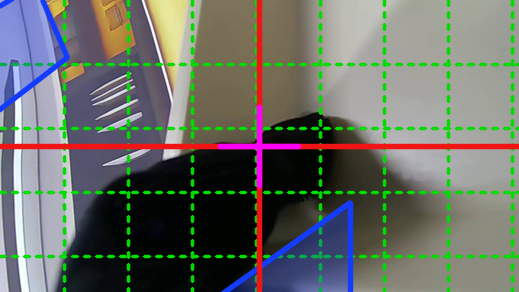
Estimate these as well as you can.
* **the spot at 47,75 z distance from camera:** 534 mm.
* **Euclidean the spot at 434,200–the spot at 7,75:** 721 mm.
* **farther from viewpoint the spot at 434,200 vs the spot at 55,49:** The spot at 55,49.
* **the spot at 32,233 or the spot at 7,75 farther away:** The spot at 7,75.
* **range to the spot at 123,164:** 468 mm.
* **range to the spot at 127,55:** 491 mm.
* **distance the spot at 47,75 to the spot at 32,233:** 277 mm.
